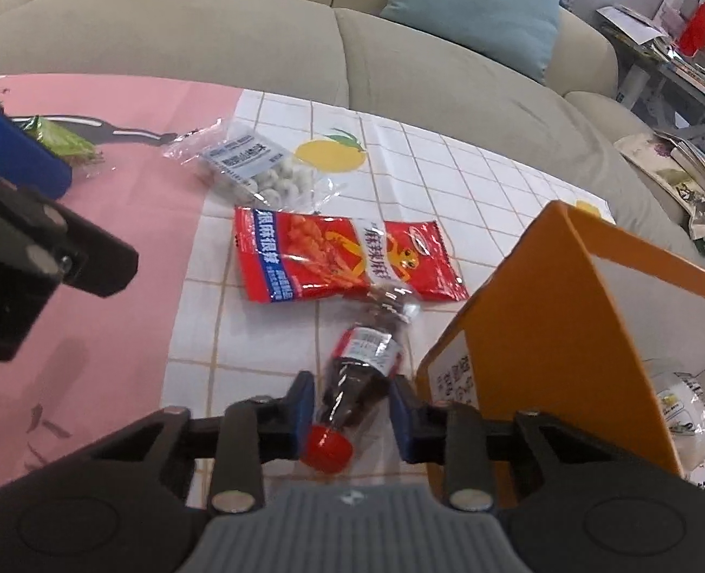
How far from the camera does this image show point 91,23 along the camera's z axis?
0.389 metres

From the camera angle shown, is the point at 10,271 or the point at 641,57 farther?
the point at 641,57

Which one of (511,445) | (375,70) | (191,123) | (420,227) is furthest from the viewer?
(375,70)

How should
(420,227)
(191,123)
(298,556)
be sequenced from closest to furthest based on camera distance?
(298,556) < (420,227) < (191,123)

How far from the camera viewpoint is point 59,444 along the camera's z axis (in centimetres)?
12.2

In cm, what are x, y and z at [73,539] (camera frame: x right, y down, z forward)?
(-4.0, 3.6, 3.9)

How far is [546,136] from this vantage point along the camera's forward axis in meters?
0.555

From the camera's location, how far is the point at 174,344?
171 mm

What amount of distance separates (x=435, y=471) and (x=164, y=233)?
18.6cm

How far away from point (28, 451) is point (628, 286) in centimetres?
26.8

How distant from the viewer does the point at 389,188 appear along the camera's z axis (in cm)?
31.0

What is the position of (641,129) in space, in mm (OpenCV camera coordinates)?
(824, -449, 877)

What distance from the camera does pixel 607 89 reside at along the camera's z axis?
3.482ft

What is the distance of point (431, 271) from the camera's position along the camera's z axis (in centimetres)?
24.4

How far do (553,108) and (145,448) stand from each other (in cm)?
86.1

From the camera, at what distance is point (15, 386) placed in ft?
0.416

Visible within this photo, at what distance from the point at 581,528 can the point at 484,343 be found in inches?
4.10

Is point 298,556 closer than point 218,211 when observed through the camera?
Yes

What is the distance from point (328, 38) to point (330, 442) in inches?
25.03

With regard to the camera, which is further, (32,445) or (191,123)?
(191,123)

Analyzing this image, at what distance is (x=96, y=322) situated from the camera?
0.532 feet

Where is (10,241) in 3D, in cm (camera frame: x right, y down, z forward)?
(-5.9, -0.8, 5.1)

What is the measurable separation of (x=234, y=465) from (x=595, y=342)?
0.094 m
